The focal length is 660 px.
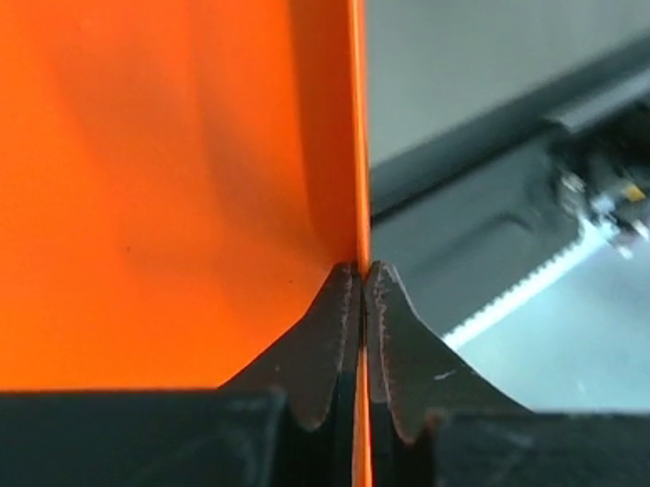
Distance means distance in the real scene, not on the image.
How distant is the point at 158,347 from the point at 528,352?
46.7cm

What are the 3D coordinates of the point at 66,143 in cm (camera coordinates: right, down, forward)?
(-5.5, -2.1, 14.0)

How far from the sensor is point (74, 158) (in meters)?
0.14

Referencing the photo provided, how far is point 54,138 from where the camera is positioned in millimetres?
139

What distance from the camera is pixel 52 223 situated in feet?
0.49

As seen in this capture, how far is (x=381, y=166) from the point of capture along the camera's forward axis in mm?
422

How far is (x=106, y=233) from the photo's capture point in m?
0.15

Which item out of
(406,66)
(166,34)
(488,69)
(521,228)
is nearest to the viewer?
(166,34)

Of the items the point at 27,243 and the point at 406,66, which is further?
the point at 406,66

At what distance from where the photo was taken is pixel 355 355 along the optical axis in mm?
94

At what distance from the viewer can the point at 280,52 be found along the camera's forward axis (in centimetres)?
12.7

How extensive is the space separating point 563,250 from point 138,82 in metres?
0.48

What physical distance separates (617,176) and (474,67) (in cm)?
17.9

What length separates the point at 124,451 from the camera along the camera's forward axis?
0.112 ft

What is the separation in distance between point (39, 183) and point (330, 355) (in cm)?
8.6

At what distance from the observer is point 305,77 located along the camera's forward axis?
129 mm

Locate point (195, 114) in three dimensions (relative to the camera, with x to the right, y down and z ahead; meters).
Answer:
(-0.027, -0.027, 0.135)

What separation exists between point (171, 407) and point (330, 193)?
0.11m

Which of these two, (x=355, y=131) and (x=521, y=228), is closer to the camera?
(x=355, y=131)

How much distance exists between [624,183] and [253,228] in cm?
47.3

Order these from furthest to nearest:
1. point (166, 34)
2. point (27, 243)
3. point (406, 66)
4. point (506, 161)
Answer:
point (506, 161)
point (406, 66)
point (27, 243)
point (166, 34)

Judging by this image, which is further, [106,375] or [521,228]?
[521,228]

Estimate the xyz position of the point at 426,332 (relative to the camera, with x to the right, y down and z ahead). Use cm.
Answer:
(1.6, 1.3, 10.1)
